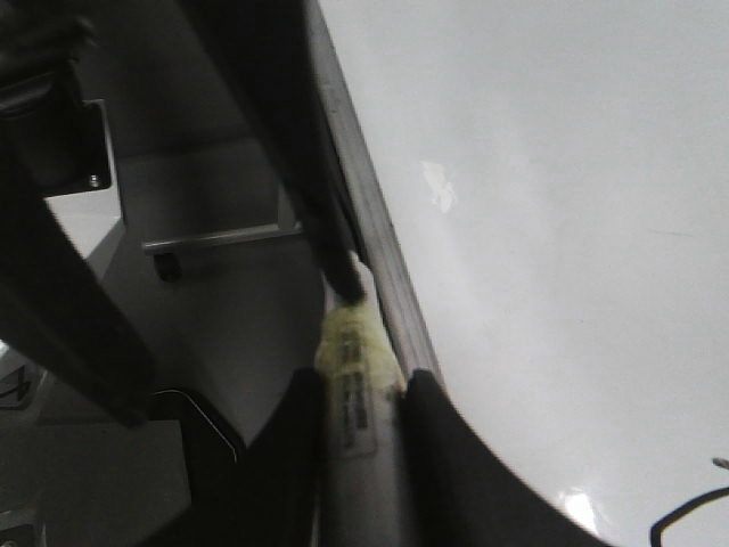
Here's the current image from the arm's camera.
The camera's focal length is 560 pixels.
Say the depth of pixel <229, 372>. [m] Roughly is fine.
About 1.06 m

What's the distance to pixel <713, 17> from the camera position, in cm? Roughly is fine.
About 26 cm

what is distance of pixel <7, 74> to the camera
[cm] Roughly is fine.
About 31 cm

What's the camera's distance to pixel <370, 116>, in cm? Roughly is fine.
About 31 cm

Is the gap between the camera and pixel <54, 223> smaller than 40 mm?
No

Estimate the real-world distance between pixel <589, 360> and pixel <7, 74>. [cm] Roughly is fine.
About 34 cm

